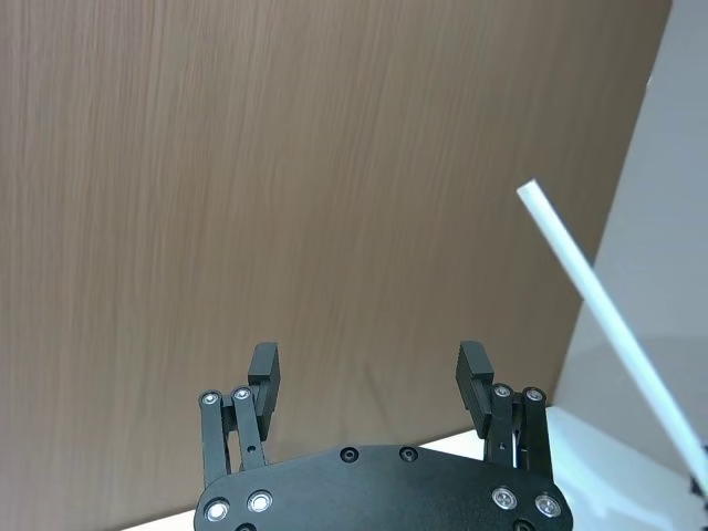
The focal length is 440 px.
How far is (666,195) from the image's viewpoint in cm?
69.0

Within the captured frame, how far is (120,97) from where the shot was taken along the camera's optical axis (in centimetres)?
31.4

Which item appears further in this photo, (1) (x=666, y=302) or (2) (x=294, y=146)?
(1) (x=666, y=302)

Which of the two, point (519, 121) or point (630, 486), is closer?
point (519, 121)

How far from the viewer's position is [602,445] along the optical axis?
740 millimetres

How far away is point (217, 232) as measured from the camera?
38.4cm

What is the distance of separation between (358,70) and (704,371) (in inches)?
26.75

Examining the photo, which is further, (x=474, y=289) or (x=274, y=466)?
(x=474, y=289)

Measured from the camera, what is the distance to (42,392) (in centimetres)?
33.8

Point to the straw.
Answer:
[608, 321]

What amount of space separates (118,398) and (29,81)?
253 mm

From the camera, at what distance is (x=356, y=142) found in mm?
439

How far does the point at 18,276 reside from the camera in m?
0.308

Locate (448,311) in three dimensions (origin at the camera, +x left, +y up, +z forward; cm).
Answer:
(-13.2, -6.1, 60.2)

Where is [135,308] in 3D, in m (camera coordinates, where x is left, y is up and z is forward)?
(0.182, -0.034, 0.362)

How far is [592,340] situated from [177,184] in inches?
29.83

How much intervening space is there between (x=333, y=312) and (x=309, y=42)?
10.62 inches

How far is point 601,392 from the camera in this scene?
2.577 ft
